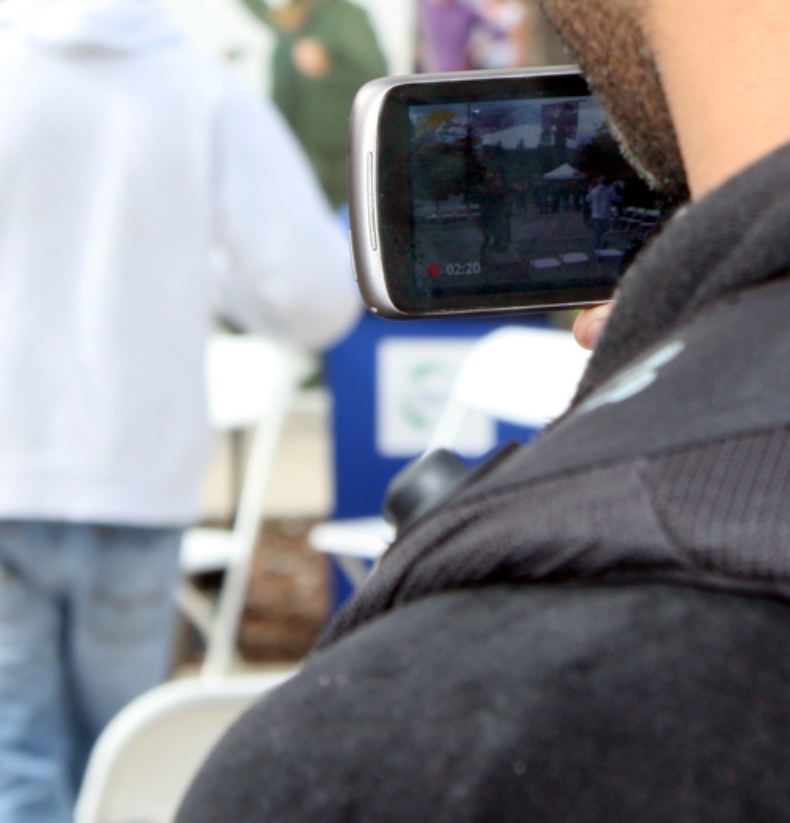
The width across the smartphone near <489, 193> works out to 6.0 cm.
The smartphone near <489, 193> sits 50.0 cm from the camera.
